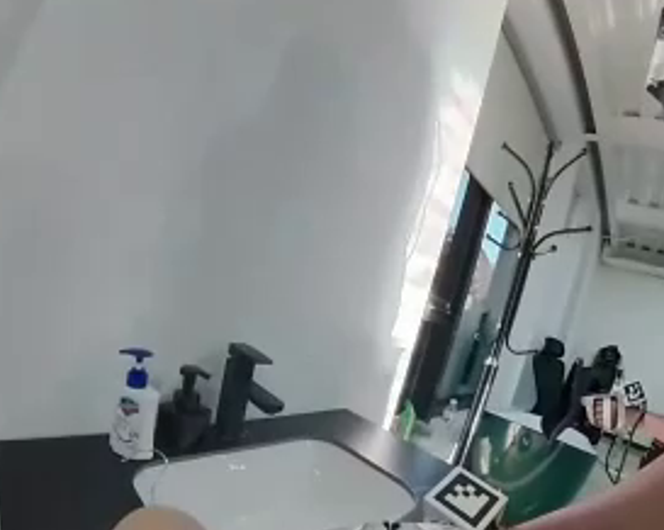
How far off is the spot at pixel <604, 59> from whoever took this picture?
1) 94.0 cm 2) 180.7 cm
2
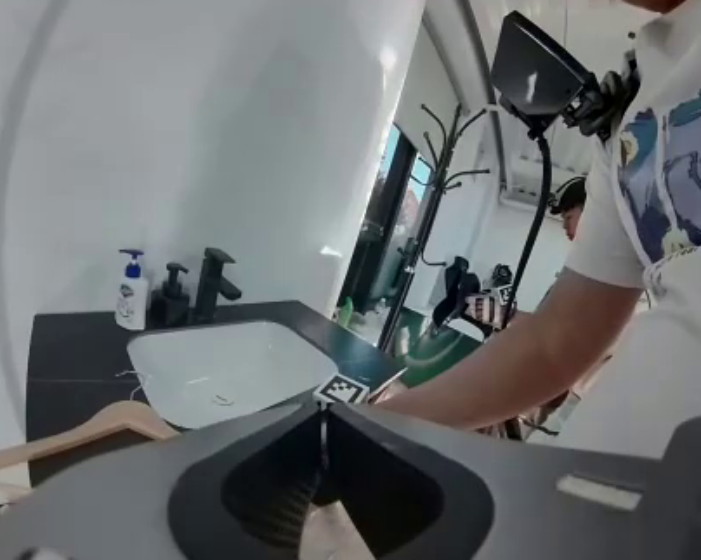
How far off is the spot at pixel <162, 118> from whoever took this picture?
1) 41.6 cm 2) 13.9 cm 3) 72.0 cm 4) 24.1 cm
1
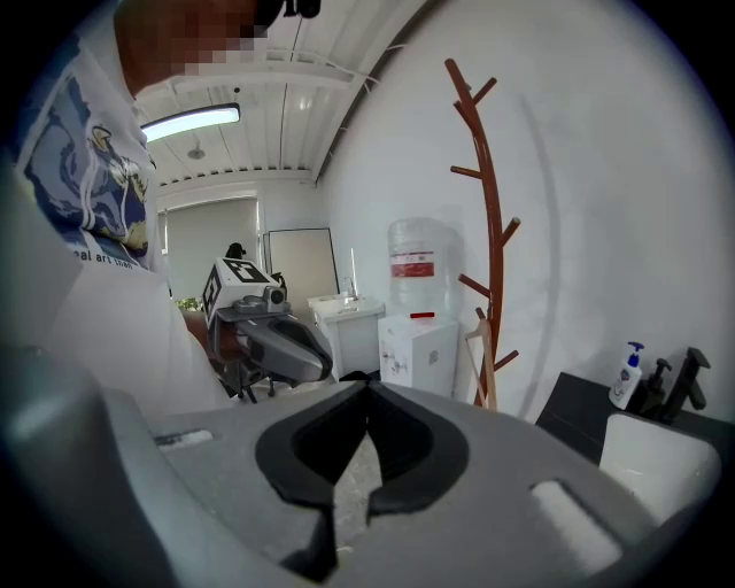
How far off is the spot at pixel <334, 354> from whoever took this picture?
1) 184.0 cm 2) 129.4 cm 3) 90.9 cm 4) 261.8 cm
2
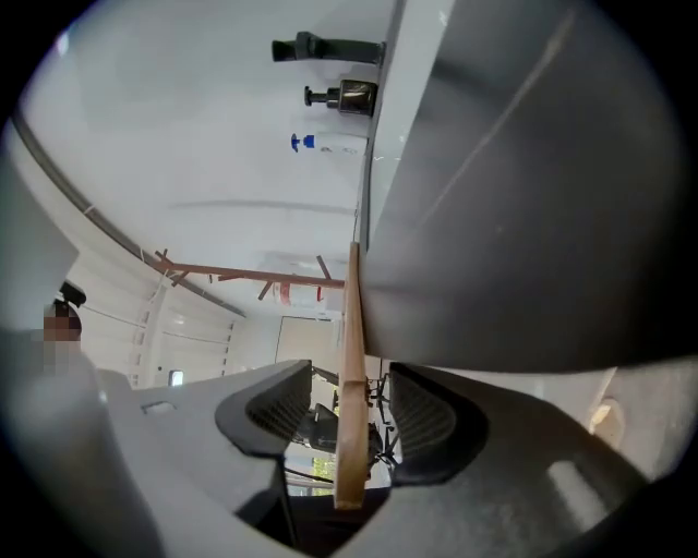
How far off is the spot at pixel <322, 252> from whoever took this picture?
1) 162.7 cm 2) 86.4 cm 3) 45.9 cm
2
